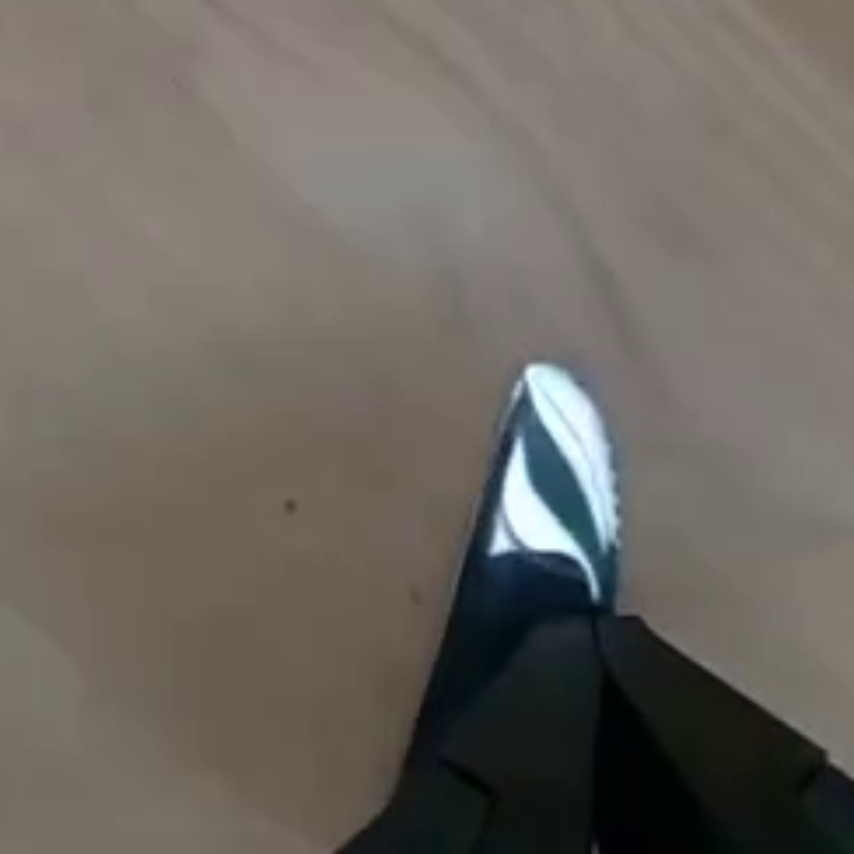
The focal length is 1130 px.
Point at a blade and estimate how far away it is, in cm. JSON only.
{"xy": [537, 575], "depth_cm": 11.3}
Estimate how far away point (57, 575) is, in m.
0.108
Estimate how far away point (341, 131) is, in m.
0.112
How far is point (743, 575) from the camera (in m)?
0.118
